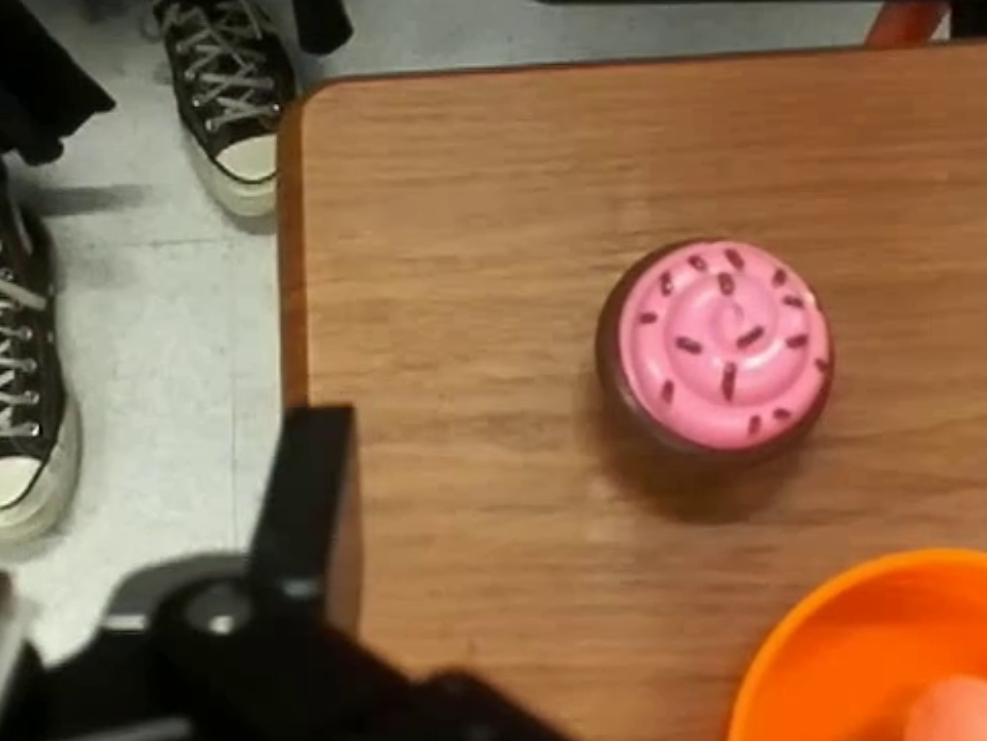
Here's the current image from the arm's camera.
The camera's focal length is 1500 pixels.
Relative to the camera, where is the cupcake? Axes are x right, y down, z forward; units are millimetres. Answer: (46, 12, 300)
